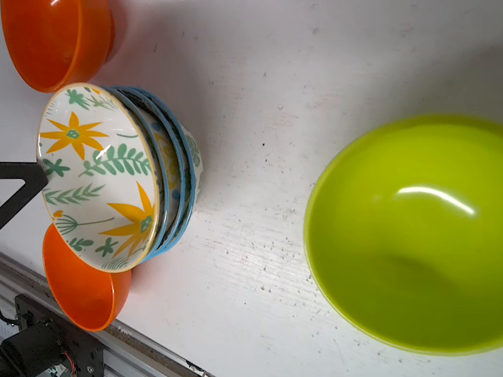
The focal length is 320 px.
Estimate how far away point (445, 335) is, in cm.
16.4
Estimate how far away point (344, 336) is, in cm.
24.5
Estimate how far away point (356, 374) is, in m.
0.247
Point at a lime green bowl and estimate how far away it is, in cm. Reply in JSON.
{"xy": [447, 233], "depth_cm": 18.5}
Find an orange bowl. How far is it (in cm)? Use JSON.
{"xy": [56, 16], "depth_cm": 29.8}
